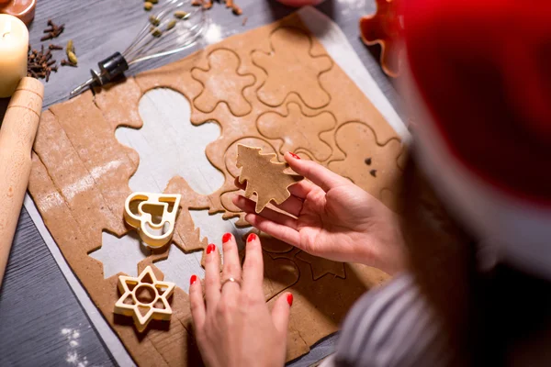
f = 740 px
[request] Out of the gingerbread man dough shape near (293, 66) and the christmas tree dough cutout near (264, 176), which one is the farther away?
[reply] gingerbread man dough shape
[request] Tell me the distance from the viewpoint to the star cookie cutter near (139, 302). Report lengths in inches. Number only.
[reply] 27.1
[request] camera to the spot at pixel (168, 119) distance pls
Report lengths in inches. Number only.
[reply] 30.9
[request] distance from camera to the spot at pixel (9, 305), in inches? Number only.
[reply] 26.9
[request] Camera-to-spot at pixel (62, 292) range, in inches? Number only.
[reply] 27.4
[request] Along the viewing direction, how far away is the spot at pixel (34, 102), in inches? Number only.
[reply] 28.9
